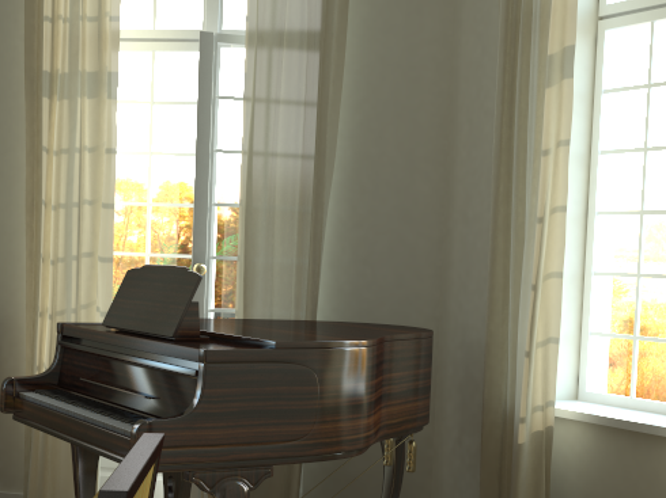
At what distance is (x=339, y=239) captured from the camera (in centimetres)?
641

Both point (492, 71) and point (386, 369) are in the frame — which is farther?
point (492, 71)

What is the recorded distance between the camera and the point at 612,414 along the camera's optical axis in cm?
526

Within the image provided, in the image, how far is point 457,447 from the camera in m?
6.11

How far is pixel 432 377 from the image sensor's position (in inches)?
247

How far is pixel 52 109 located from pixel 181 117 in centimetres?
74

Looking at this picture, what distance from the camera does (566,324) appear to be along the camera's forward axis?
18.9 feet

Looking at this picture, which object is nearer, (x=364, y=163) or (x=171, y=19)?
(x=364, y=163)

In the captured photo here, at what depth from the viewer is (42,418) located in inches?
197

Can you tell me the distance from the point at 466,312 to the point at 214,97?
5.98ft

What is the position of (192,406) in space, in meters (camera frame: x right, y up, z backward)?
(-0.49, -0.55, -4.21)

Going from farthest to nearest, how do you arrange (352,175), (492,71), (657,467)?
(352,175)
(492,71)
(657,467)

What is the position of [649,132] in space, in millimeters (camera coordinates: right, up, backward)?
(1449, 534, -5543)

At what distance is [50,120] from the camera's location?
6.59 meters

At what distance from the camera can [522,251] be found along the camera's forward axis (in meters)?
5.56

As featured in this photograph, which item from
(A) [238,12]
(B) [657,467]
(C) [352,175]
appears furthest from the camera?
(A) [238,12]

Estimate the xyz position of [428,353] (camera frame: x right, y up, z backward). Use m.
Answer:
(0.44, -0.48, -5.45)

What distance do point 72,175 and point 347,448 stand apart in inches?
107

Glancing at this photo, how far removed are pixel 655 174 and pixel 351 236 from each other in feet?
5.48

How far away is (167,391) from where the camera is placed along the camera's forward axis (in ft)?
14.7

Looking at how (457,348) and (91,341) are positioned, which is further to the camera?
(457,348)

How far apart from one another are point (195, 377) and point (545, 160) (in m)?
1.92

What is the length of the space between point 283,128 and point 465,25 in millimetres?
1069
